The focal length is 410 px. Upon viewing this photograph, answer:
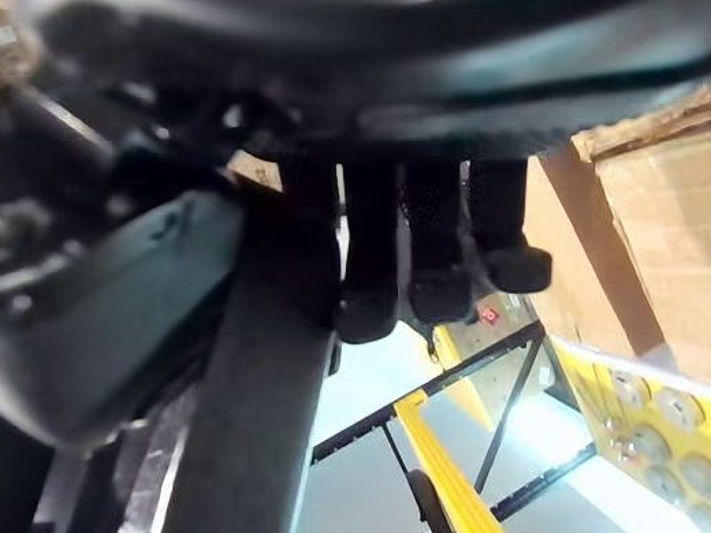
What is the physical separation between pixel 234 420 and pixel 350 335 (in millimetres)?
29

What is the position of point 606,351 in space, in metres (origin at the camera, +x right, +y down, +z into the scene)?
(0.298, 0.102, 0.490)

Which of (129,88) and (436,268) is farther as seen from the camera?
(436,268)

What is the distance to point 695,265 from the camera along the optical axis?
0.315 metres

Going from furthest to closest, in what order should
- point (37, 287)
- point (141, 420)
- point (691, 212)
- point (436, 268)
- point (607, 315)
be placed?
point (607, 315)
point (691, 212)
point (436, 268)
point (141, 420)
point (37, 287)

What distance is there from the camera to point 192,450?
0.202 ft

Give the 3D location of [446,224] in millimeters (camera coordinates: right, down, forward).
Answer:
(22, -10, 97)

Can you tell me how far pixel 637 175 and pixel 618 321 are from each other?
0.182m

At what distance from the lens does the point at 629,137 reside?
0.322 metres

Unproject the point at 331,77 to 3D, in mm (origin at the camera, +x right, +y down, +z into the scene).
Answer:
(-3, -22, 49)

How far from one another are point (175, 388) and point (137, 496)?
0.016 metres

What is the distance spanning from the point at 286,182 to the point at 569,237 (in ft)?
1.369

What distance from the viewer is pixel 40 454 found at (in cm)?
7.5

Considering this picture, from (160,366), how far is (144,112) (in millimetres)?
35

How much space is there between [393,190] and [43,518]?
92 mm

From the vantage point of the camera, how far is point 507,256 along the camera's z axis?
10.1 centimetres

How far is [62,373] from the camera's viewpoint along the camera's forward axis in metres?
0.048

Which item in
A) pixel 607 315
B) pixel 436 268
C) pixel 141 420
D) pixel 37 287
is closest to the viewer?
pixel 37 287

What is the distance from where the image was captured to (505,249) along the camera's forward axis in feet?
0.336

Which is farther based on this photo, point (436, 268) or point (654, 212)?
point (654, 212)

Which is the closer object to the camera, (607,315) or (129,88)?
(129,88)

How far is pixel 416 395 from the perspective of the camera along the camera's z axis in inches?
43.45

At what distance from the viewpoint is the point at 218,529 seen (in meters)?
0.063
